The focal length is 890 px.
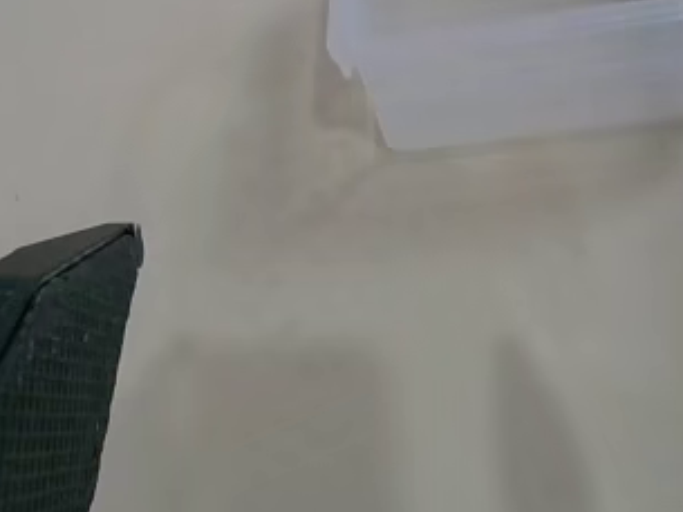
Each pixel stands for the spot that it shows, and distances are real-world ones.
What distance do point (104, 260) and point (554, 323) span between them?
153 millimetres

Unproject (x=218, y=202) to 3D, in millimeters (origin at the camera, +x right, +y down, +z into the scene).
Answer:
(-39, -17, 281)

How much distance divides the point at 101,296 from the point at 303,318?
15.5 cm

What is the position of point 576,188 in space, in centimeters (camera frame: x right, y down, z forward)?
(6.6, -1.9, 24.5)

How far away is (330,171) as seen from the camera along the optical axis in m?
0.274

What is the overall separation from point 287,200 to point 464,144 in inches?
2.24

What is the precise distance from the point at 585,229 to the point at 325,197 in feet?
0.257

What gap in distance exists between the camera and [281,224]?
26.8 centimetres

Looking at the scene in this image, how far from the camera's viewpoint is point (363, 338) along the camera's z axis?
0.237m

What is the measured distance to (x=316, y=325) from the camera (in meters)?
0.244

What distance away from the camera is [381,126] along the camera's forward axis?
26.5 centimetres

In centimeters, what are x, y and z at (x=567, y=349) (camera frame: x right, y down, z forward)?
(5.6, 2.3, 21.8)

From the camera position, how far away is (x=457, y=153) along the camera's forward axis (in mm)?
263

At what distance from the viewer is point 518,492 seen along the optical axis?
0.201m

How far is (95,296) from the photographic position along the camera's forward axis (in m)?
0.090

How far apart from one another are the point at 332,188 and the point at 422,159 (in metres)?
0.029

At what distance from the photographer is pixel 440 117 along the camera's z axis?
0.259 meters
